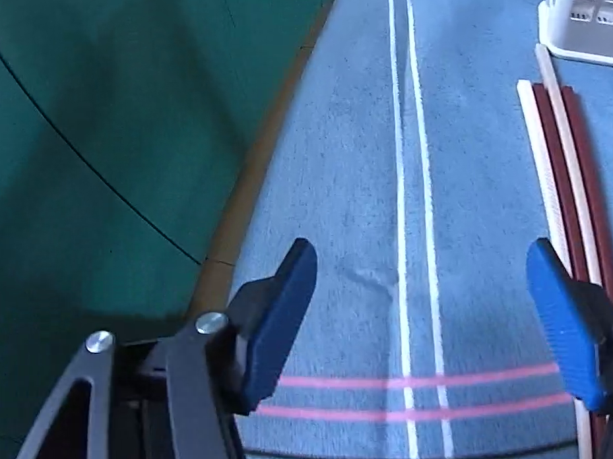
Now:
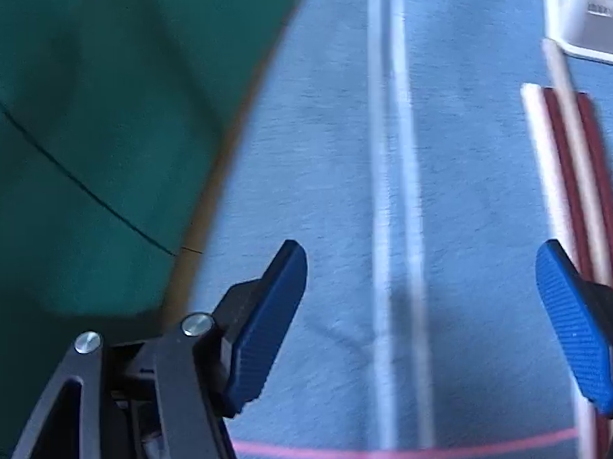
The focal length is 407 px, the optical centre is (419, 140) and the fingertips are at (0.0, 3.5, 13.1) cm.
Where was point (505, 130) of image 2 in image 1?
[501, 118]
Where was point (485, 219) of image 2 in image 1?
[484, 185]
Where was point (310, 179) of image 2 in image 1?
[340, 158]
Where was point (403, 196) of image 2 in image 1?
[415, 169]
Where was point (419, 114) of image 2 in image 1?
[428, 106]
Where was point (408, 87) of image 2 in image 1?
[419, 85]
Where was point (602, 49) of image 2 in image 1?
[585, 50]
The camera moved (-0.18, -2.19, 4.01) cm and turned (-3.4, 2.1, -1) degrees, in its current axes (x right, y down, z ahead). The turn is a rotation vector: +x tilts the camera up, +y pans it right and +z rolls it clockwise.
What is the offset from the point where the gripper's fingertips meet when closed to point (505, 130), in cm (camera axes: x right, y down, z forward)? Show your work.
Match in image 1: (501, 118)
Lens distortion: small
Corrected for the turn = (501, 118) rotated by (3.4, -2.1, 1) degrees = (487, 95)
Shift in y = 95 - 130 = -35 px
Pixels from centre = 95 - 140 = -45 px
Depth = (focal length × move down - pixels from centre × move ahead) / shift = (407 × (-2.19) - (-45) × 4.01) / (-35) = (-891.33 - (-180.45)) / (-35) = -710.88 / (-35) = 20.3 cm
Right of the camera = (x - centre x) × depth / focal length = (505 - 419) × 20.3 / 407 = 4.3 cm
Down from the camera = (y - centre y) × depth / focal length = (130 - 140) × 20.3 / 407 = -0.5 cm
Offset = (right, down, depth) - fingertips = (4.3, -0.5, 20.3) - (0.0, 3.5, 13.1) = (4.3, -4.0, 7.2) cm
Between the fingers? no
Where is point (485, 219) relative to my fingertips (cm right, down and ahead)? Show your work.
Match in image 1: (484, 185)
Lens distortion: small
Corrected for the turn = (484, 185) rotated by (3.4, -2.1, 1) degrees = (468, 162)
Shift in y = 162 - 219 = -57 px
Pixels from centre = 162 - 140 = 22 px
Depth = (focal length × move down - pixels from centre × move ahead) / shift = (407 × (-2.19) - 22 × 4.01) / (-57) = (-891.33 - 88.22) / (-57) = -979.55 / (-57) = 17.2 cm
Right of the camera = (x - centre x) × depth / focal length = (485 - 419) × 17.2 / 407 = 2.8 cm
Down from the camera = (y - centre y) × depth / focal length = (219 - 140) × 17.2 / 407 = 3.3 cm
Offset = (right, down, depth) - fingertips = (2.8, 3.3, 17.2) - (0.0, 3.5, 13.1) = (2.8, -0.2, 4.1) cm
Between the fingers? no
